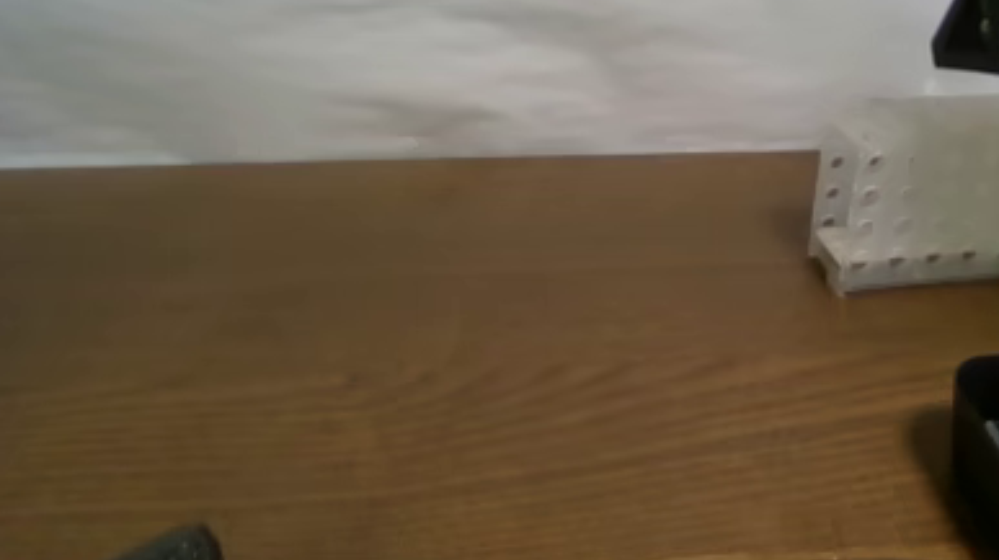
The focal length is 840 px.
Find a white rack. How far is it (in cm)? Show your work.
Position in the image: (984, 194)
Endpoints: (976, 95), (992, 278)
Span in pixels = √((992 - 976)² + (278 - 95)²) = 184 px
True span ≈ 10.7 cm
Depth = focal length · true span / span in pixels = 840 · 10.7 / 184 = 48.8 cm
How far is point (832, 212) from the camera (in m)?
0.474
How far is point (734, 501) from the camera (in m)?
0.337
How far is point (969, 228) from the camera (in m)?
0.470
